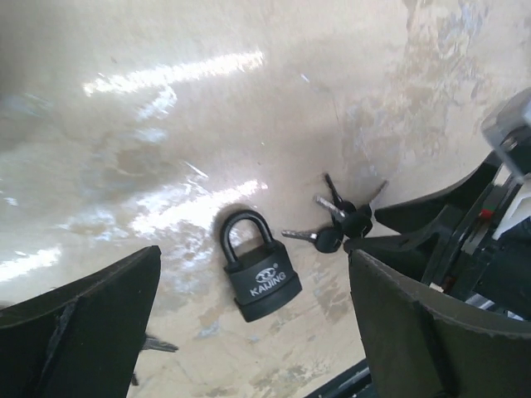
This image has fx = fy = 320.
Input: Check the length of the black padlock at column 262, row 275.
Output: Roughly 3.4 in at its longest.
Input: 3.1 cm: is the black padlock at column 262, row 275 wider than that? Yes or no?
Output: yes
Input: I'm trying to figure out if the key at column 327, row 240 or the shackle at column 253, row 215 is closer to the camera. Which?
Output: Closer: the shackle
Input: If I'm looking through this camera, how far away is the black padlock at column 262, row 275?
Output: Roughly 10.1 in.
